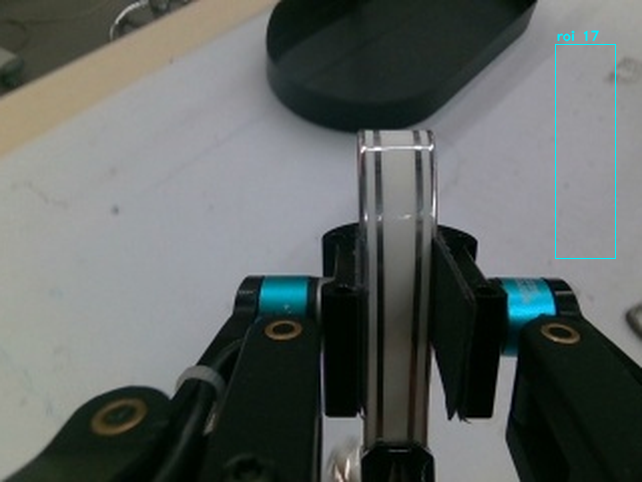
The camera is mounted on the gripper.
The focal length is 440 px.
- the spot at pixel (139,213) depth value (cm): 27.9
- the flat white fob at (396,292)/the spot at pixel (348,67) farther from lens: spot at pixel (348,67)
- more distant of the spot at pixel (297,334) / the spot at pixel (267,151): spot at pixel (267,151)
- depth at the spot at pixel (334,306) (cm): 8.2
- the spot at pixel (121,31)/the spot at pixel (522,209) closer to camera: spot at pixel (522,209)
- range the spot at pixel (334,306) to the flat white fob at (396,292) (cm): 1.5
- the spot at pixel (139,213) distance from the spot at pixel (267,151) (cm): 9.3
